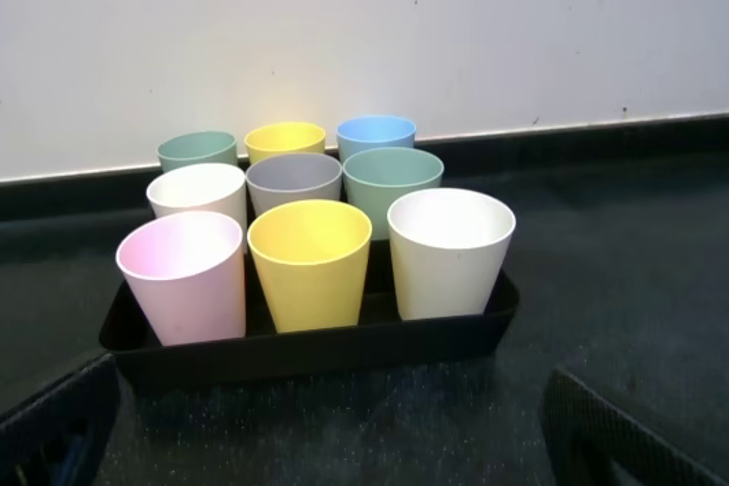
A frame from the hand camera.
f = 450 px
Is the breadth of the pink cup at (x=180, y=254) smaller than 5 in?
Yes
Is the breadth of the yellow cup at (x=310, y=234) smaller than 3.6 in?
Yes
